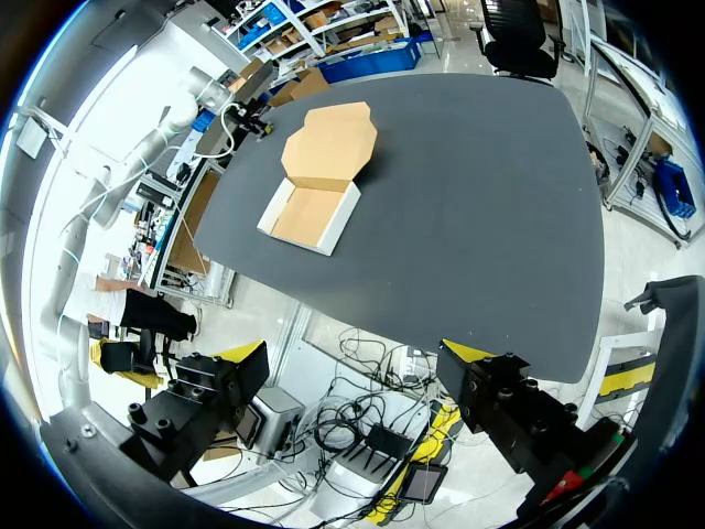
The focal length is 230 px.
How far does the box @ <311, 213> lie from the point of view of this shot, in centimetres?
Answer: 48.5 cm
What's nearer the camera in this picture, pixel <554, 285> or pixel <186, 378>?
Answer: pixel <186, 378>
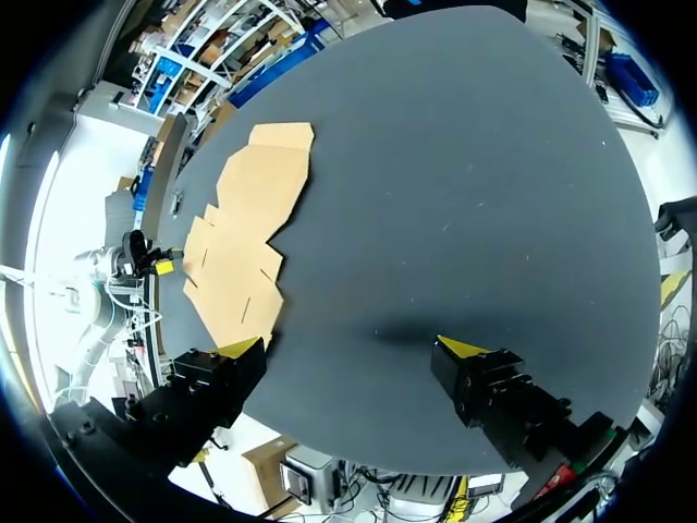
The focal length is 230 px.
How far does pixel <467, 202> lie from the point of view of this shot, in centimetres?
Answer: 18.0 cm
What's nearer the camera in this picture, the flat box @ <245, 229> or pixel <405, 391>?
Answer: pixel <405, 391>
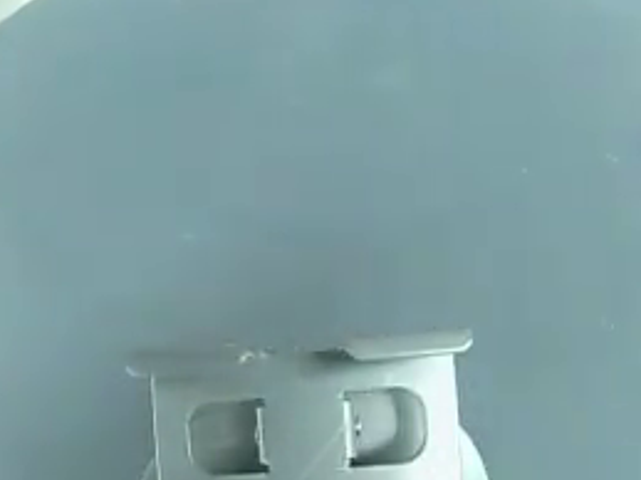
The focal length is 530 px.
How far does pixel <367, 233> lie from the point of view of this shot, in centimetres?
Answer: 25.1 cm
